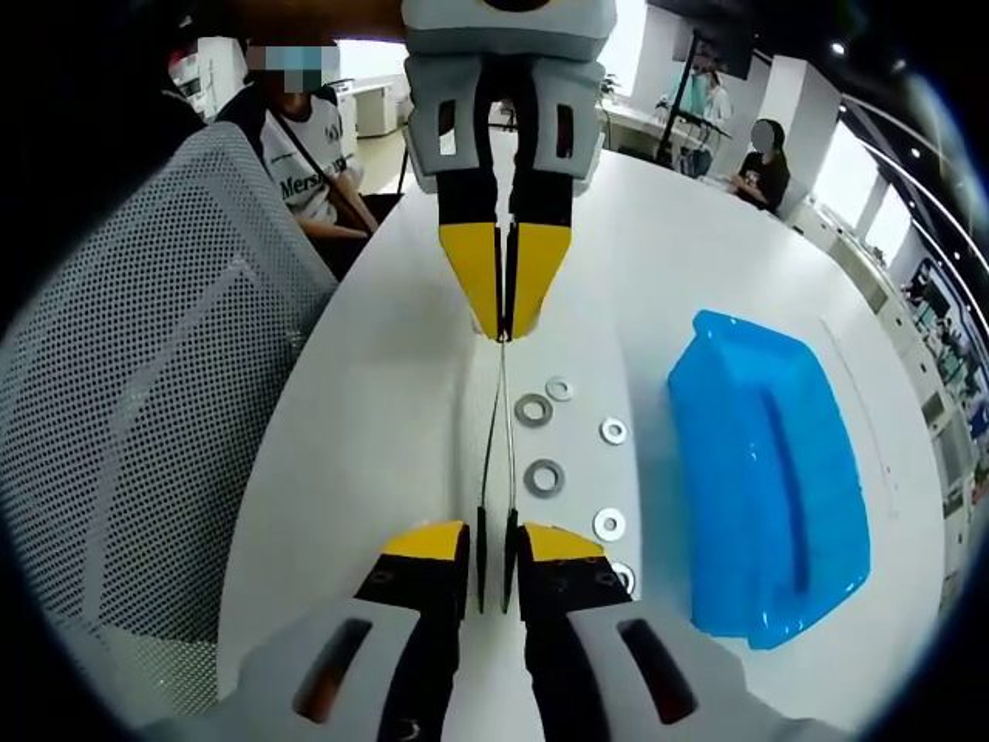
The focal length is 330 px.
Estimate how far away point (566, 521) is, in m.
0.134
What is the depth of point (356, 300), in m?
0.203
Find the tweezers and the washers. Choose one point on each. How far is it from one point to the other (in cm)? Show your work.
Tweezers: pixel (509, 439), depth ≈ 15.6 cm
Washers: pixel (543, 476), depth ≈ 14.6 cm
Gap across the image ≈ 2.2 cm
Depth gap = 15.6 - 14.6 = 1.0 cm
Straight-line distance = √(gap across the image² + depth gap²) = √(2.2² + 1.0²) = 2.4 cm
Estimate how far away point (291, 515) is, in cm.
12.0
